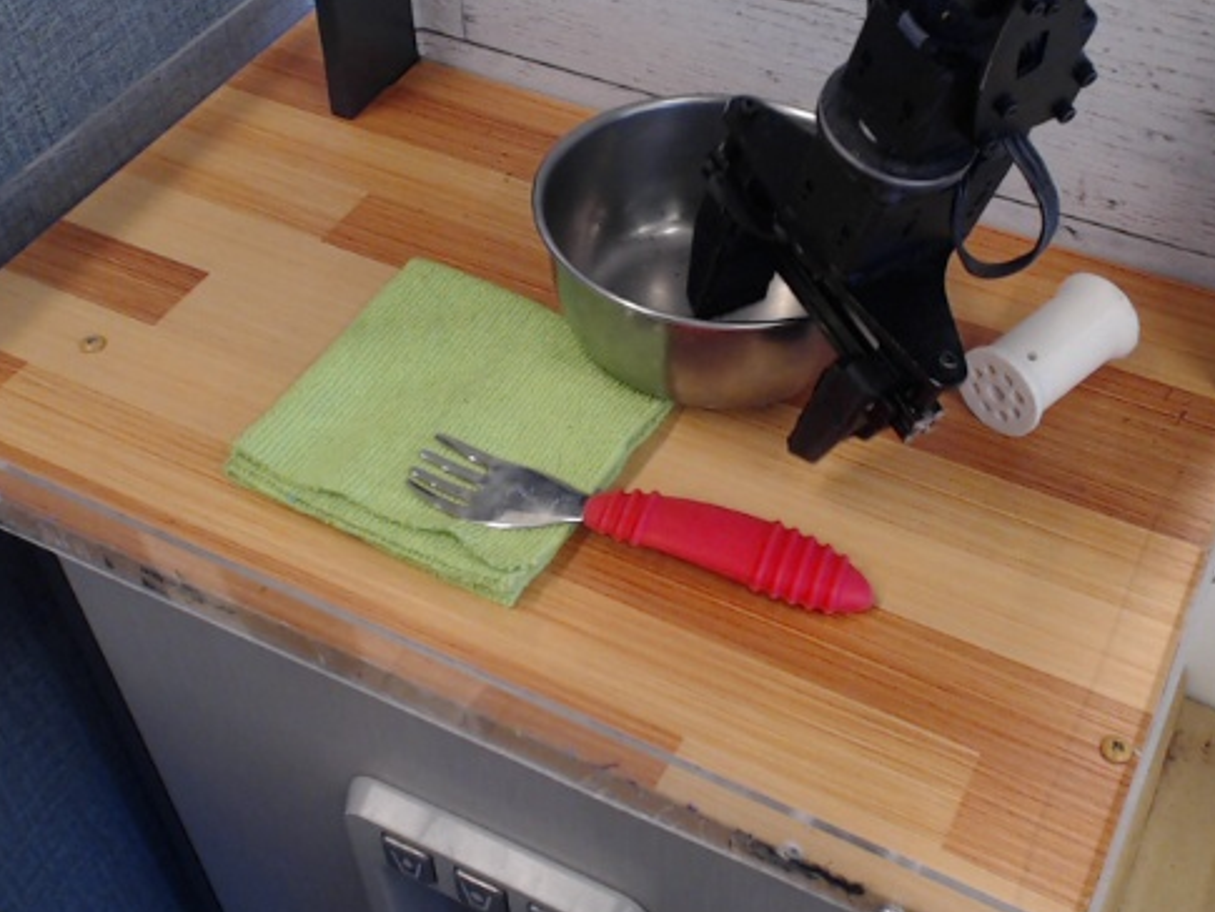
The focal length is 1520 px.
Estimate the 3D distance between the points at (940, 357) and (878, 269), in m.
0.029
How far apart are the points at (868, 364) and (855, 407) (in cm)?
1.2
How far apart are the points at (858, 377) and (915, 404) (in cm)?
1.7
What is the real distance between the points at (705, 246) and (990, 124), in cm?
11.3
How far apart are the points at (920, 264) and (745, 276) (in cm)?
6.6
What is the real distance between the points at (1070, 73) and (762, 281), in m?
0.138
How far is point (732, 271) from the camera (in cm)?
44.2
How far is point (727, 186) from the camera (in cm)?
42.0
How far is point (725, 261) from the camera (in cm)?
43.4
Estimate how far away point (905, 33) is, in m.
0.335
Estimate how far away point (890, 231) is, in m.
0.379
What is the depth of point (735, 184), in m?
0.421
